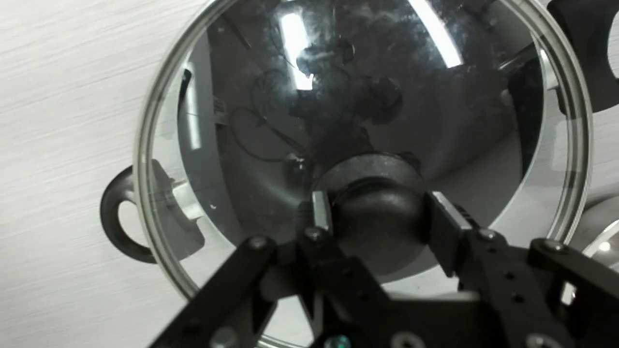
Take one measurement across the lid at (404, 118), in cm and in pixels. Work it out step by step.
True size ≈ 24.0 cm
Opposite edges: (135, 159), (585, 92)
Apparent size = sqrt((585 - 135)^2 + (159 - 92)^2) = 455 px
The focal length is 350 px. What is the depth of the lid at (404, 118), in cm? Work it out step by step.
Depth = focal length * true size / apparent size = 350 * 24.0 / 455 = 18.5 cm
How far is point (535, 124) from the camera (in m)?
0.192
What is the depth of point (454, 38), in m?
0.171
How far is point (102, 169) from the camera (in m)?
0.358
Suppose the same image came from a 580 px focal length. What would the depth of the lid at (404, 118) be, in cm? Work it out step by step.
Depth = focal length * true size / apparent size = 580 * 24.0 / 455 = 30.6 cm
